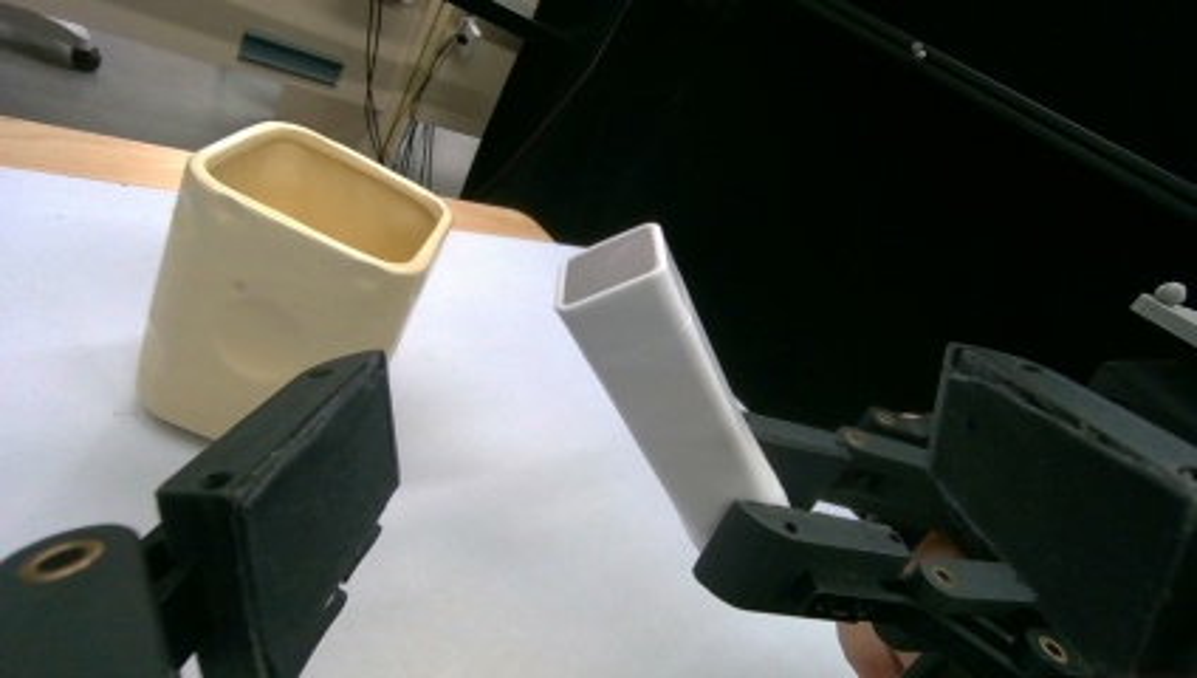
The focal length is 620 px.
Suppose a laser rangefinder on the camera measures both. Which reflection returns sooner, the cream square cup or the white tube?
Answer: the white tube
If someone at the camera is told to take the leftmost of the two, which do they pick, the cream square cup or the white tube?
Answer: the cream square cup
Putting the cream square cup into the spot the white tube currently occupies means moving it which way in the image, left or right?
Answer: right
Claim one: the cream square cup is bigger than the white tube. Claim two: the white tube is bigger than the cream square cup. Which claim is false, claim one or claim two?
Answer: claim two
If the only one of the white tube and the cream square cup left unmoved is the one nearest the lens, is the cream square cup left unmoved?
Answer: no
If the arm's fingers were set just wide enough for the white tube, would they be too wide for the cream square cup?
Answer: no
